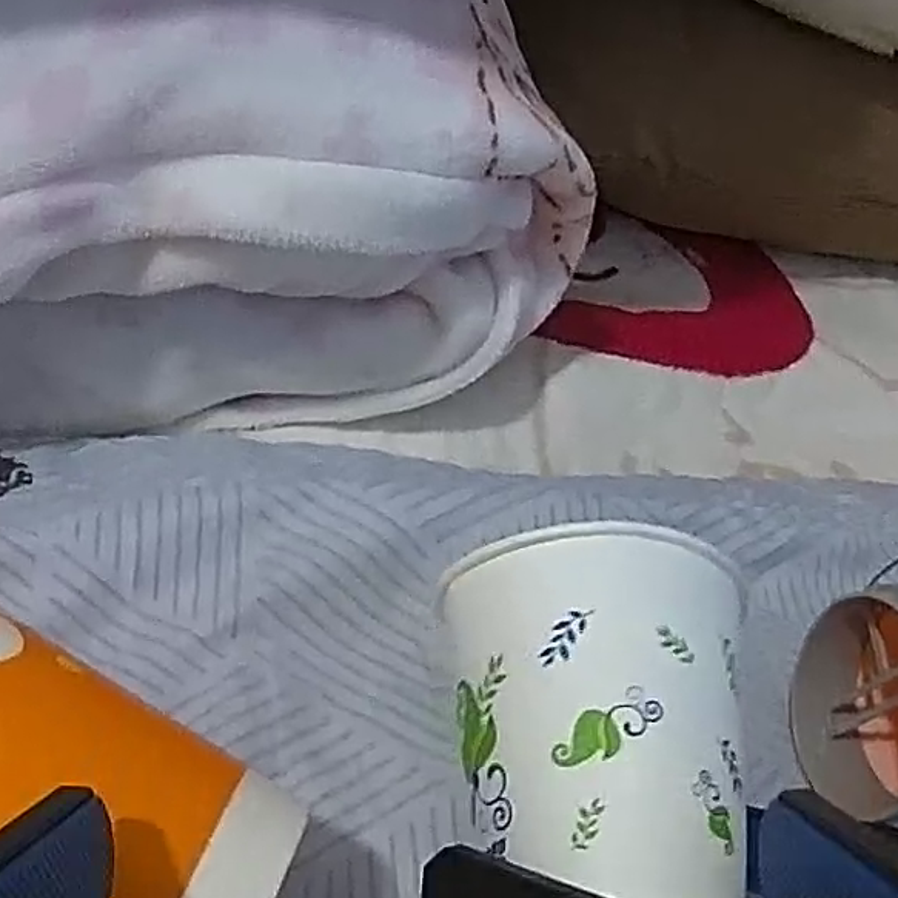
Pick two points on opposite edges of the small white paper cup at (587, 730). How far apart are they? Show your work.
Actual size: about 5.8 cm
Opposite edges: (455, 732), (741, 729)
Apparent size = sqrt((741 - 455)^2 + (732 - 729)^2) = 286 px
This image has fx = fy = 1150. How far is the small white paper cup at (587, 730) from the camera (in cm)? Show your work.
Depth = focal length * actual size / apparent size = 1150 * 5.8 / 286 = 23.3 cm
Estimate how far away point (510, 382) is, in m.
0.368
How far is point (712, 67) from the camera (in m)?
0.402
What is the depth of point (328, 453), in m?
0.311
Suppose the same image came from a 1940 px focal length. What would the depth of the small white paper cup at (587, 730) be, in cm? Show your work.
Depth = focal length * actual size / apparent size = 1940 * 5.8 / 286 = 39.3 cm
